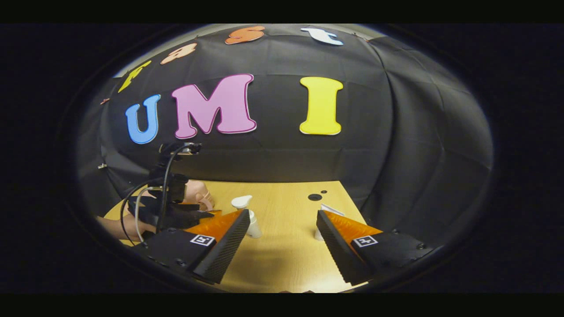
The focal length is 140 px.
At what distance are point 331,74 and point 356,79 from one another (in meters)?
0.119

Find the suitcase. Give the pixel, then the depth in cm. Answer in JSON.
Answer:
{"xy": [196, 191], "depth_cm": 39.0}

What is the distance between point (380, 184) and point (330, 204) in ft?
1.313

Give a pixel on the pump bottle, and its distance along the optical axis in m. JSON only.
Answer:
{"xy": [254, 228], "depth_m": 0.313}

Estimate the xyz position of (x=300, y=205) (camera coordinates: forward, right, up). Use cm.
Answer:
(49.5, 6.7, -18.4)

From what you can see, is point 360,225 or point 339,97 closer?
point 360,225

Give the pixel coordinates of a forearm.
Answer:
(114, 226)

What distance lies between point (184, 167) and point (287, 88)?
626mm

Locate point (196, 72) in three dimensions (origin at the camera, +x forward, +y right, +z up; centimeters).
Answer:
(37.6, -35.1, 41.5)

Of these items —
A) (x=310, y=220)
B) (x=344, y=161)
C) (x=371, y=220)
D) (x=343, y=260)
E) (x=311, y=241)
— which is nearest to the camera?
(x=343, y=260)

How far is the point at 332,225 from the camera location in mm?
107

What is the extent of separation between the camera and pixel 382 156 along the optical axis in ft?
1.950

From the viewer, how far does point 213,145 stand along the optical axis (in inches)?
20.74

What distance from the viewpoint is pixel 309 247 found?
1.011 feet

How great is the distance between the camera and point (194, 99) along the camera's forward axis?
0.425 metres

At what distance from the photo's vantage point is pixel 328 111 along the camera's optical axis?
49.0cm

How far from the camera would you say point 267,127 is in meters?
0.508

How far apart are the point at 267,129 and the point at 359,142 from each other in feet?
1.335

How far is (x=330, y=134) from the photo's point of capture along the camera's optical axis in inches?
21.12

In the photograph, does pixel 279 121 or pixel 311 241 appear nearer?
pixel 311 241

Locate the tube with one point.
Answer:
(319, 235)
